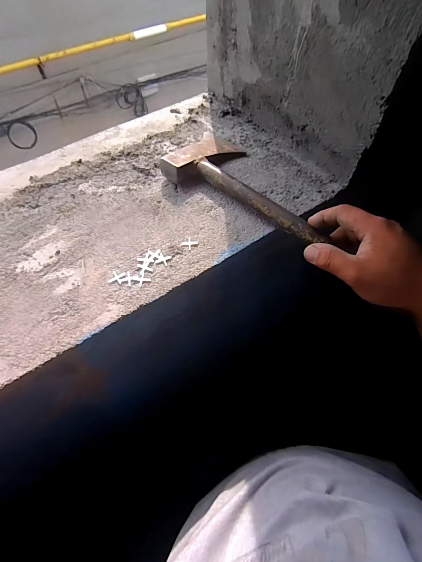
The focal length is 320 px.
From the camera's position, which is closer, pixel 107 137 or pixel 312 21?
pixel 312 21

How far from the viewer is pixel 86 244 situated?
17.19 inches

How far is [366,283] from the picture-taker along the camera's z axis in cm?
33.1

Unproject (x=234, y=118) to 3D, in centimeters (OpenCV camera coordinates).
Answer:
(4.5, -30.5, 59.6)

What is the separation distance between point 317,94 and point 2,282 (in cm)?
49.6

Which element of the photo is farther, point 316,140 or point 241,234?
point 316,140

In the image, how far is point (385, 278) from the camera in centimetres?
31.8

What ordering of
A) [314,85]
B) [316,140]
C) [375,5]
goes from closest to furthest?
[375,5] → [314,85] → [316,140]

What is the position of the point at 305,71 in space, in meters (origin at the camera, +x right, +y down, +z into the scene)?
(0.133, -0.294, 0.444)

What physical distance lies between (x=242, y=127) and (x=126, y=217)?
0.287 meters

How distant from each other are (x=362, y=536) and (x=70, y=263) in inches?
16.83

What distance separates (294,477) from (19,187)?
579 millimetres

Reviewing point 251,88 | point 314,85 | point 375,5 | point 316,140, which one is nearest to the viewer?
point 375,5

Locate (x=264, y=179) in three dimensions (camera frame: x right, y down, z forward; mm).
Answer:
(85, -162, 503)

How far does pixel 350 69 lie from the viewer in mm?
391

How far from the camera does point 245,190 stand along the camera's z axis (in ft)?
1.486

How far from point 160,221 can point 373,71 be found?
12.61 inches

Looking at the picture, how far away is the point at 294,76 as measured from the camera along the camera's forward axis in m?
0.466

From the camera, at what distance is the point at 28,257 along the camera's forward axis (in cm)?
42.8

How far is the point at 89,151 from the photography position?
1.814 ft

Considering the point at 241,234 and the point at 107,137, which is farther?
the point at 107,137

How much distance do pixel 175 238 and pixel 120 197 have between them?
0.407 feet

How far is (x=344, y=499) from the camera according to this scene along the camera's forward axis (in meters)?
0.341
